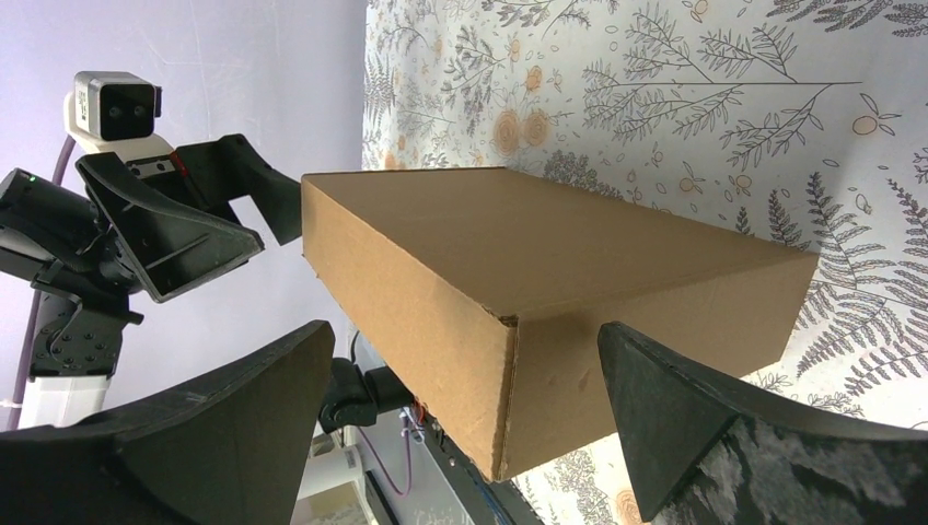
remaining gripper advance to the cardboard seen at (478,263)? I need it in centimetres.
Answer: 3.7 cm
